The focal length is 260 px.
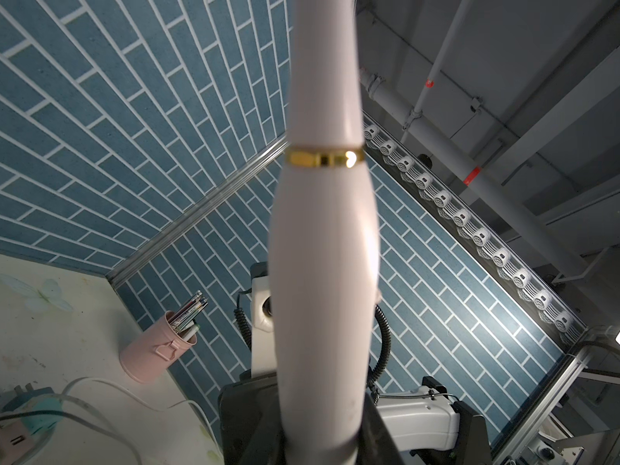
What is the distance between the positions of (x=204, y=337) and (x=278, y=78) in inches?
26.09

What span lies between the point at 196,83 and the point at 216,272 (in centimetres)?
44.8

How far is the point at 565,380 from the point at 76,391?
3.498 ft

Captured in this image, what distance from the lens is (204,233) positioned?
80.0cm

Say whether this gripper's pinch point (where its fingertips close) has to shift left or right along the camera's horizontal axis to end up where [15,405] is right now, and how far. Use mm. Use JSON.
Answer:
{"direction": "left", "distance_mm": 339}

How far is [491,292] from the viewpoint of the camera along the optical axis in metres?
0.72

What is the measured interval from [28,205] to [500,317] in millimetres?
1084

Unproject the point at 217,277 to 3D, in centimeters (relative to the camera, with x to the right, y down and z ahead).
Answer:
(-26.7, 12.5, 76.0)

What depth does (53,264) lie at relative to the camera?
0.57 metres

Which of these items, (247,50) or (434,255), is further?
(434,255)

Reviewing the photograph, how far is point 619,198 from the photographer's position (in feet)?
5.75

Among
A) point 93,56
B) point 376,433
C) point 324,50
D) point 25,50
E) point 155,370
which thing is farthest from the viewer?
point 155,370

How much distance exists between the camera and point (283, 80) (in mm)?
694

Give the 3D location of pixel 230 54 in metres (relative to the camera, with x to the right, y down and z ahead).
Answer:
(-0.158, -0.332, 0.552)

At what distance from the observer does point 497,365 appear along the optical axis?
666 millimetres

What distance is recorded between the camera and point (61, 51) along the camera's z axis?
0.39m

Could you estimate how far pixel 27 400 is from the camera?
0.32 meters

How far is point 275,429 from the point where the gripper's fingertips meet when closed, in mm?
25

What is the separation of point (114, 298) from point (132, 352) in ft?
0.66

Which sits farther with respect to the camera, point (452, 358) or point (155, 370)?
point (452, 358)

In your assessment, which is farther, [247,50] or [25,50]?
[247,50]

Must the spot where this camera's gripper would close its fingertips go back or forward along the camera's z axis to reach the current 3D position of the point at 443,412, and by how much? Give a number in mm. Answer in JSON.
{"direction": "forward", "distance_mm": 226}

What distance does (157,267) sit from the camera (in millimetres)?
772

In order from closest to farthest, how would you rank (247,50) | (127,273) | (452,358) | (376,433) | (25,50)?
(376,433) < (25,50) < (247,50) < (452,358) < (127,273)

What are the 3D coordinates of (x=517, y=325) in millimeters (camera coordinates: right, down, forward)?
(586, 245, 694)

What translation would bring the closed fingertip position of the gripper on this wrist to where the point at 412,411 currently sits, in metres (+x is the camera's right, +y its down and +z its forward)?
(0.125, 0.154, 0.217)

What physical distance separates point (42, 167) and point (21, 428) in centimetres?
37.8
